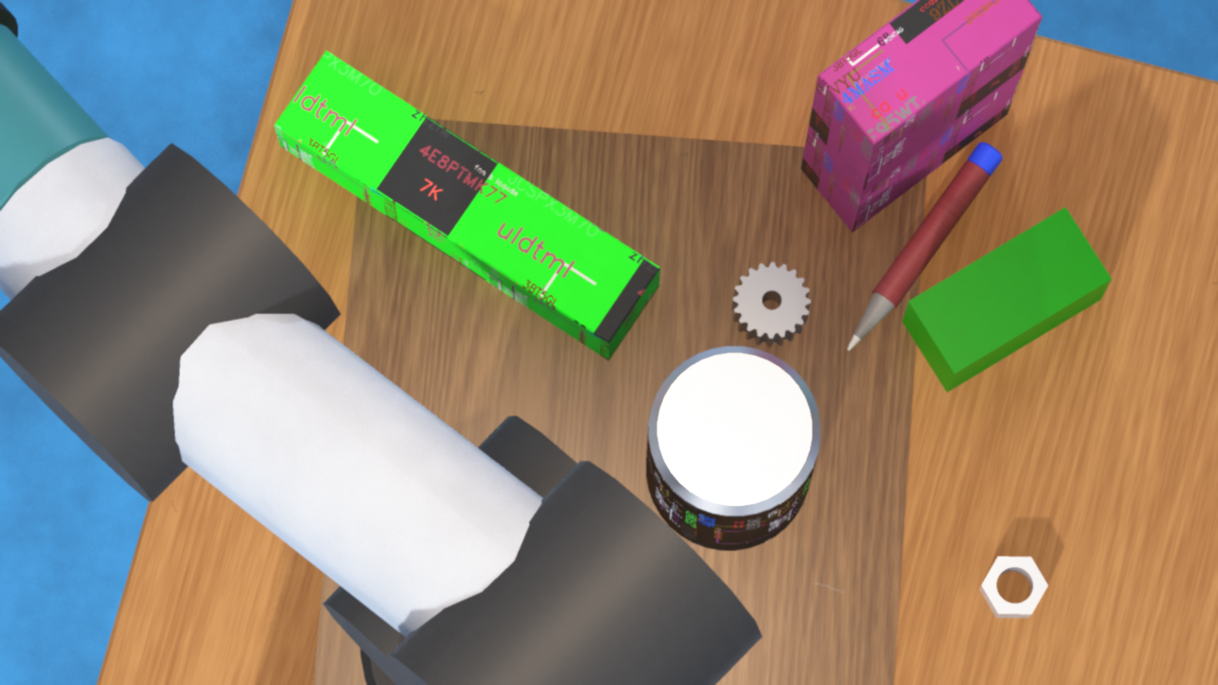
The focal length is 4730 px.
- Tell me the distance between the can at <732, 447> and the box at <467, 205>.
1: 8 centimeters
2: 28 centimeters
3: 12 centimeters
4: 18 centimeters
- 4
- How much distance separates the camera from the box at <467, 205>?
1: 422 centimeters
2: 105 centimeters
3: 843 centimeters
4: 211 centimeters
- 4
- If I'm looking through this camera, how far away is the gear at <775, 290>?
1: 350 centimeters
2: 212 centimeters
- 2
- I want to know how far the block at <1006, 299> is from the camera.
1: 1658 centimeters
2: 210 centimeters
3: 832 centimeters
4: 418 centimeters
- 2
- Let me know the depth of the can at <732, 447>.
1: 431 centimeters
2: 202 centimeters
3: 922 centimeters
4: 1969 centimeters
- 2
